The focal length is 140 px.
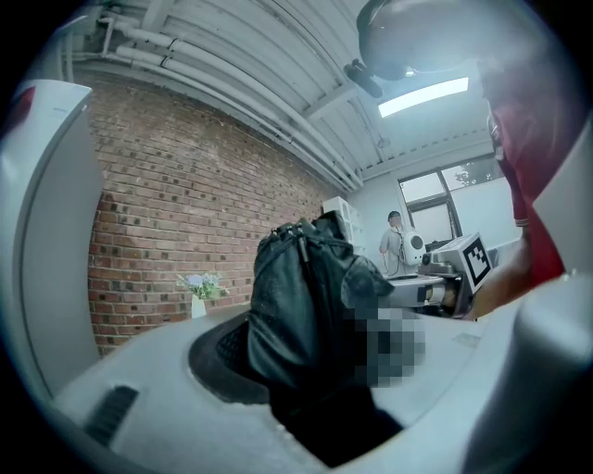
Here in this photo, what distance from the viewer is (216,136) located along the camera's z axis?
93.5 cm

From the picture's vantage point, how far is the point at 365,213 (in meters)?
2.720

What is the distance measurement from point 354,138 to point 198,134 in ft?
6.978

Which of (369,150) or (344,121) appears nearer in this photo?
(344,121)

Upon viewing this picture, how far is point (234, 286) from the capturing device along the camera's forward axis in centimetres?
89.4

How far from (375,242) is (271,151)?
93.51 inches

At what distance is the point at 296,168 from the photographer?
5.691 feet

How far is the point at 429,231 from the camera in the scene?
216.6 cm

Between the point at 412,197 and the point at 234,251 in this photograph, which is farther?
the point at 412,197

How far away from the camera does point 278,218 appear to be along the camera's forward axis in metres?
1.329

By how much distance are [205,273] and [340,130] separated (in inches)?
93.23

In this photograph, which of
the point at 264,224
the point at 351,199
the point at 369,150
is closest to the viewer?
the point at 264,224

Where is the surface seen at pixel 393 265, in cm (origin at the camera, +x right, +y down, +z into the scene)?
(133.3, 41.6, 176.4)

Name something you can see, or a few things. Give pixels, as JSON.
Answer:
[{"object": "black backpack", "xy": [306, 314]}]

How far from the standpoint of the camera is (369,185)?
2.742 meters

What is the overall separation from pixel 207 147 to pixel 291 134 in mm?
936

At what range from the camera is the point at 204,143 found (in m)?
0.852

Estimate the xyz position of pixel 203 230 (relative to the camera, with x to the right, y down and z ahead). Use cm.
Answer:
(-62.3, -3.4, 80.2)
